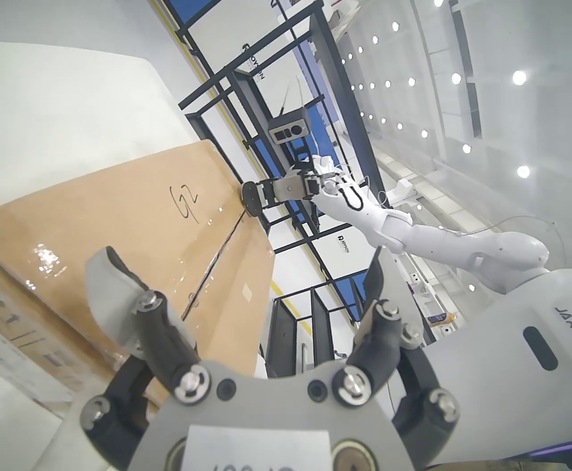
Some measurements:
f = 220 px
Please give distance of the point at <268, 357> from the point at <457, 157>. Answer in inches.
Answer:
Around 211.6in, point to point.
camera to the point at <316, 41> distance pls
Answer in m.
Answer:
Estimated at 0.757m.
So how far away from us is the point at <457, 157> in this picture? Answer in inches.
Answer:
Around 166.6in.
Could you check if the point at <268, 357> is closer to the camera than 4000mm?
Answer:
Yes
